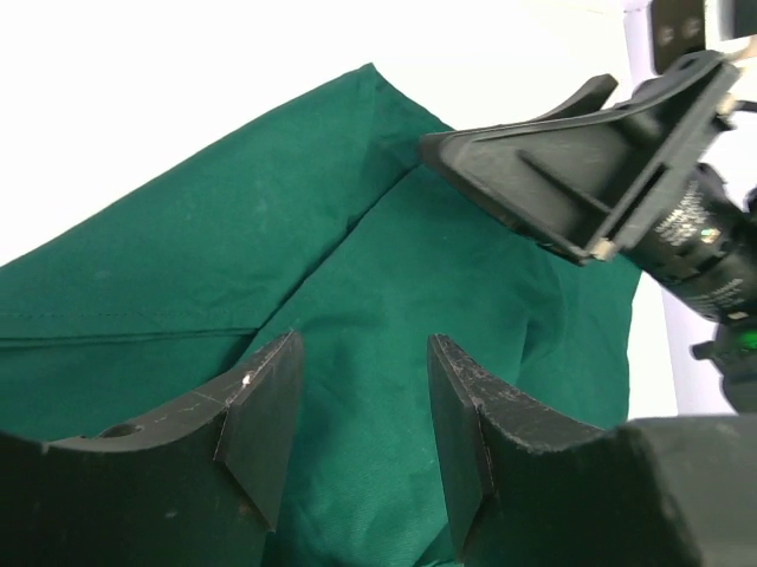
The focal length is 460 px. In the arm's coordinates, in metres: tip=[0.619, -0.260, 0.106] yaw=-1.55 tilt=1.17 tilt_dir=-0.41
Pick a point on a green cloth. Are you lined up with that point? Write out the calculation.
Green cloth: pixel (309, 223)
Going straight down, the gripper lands at: (249, 340)
Offset right in the image: about 0.027 m
Offset up in the image: about 0.056 m
Image right, in the arm's axes = (cos(yaw), sin(yaw)) = (cos(-1.55), sin(-1.55)) = (0.021, -1.000)
Image up, in the arm's axes = (-sin(yaw), cos(yaw)) = (1.000, 0.021)
Move = offset right * image right + offset up * image up = 0.027 * (0.021, -1.000) + 0.056 * (1.000, 0.021) = (0.057, -0.026) m
Target = tip + move = (0.619, -0.260) + (0.057, -0.026) = (0.676, -0.286) m
Distance to move = sqrt(0.057^2 + (-0.026)^2) = 0.063 m
Lined up (within 0.02 m)? 0.063 >= 0.02, so no
